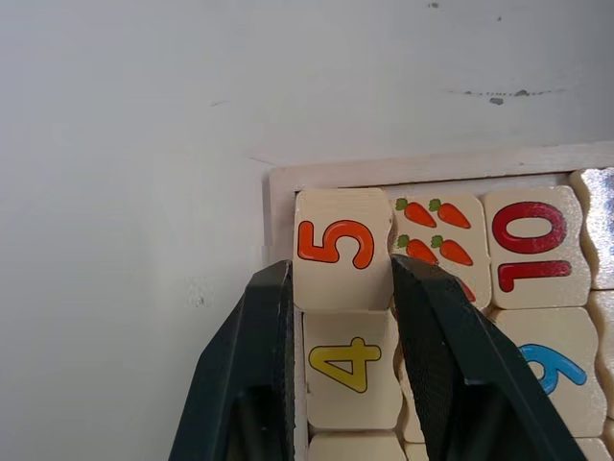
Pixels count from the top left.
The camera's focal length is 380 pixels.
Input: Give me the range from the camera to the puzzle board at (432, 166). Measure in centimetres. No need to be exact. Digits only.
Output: 12
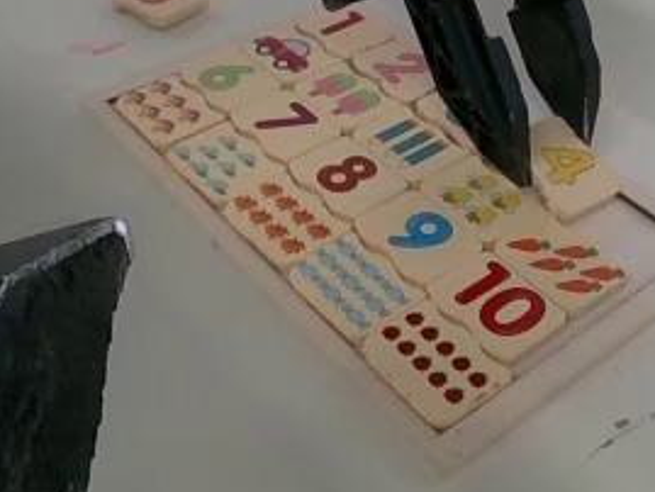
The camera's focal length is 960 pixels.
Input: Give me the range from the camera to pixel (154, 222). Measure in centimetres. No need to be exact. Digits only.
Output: 31
